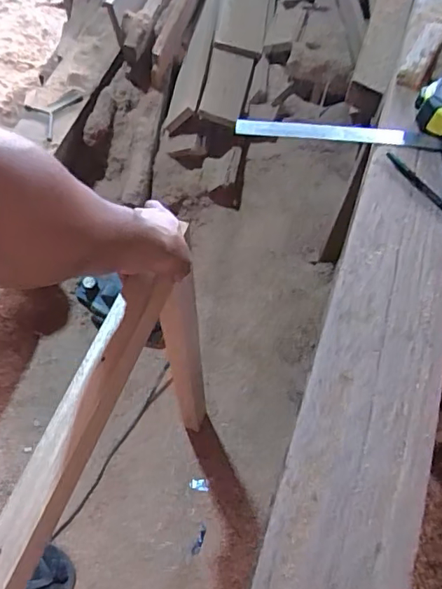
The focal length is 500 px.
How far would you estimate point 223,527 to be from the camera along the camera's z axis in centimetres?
113.1

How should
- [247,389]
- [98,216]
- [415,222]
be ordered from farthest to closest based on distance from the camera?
[247,389], [415,222], [98,216]

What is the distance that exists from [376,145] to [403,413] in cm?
37.2

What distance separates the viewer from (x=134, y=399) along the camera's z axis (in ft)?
4.274

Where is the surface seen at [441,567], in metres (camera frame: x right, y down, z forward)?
(0.355, 0.448, 0.812)

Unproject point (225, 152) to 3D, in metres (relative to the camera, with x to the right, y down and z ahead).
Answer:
(0.002, -0.381, 1.412)

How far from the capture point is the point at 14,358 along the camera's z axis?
51.25 inches

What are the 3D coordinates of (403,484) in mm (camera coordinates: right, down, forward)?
(174, 186, 486)

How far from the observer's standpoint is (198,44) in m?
1.495

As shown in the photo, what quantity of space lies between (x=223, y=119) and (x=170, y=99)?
174mm

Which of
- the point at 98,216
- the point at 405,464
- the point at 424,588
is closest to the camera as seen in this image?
the point at 98,216

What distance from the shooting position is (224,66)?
142.9 cm

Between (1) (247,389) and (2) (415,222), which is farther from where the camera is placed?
(1) (247,389)

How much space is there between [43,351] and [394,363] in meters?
1.040

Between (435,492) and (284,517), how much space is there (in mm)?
516

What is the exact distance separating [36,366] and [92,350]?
849mm

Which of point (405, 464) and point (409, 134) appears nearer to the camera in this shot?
point (405, 464)

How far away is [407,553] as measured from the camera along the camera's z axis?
45.7 centimetres

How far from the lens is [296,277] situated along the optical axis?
1469mm

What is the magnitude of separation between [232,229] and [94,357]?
990 mm

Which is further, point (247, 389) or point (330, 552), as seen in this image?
point (247, 389)

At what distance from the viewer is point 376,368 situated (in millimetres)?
536

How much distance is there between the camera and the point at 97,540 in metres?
1.113
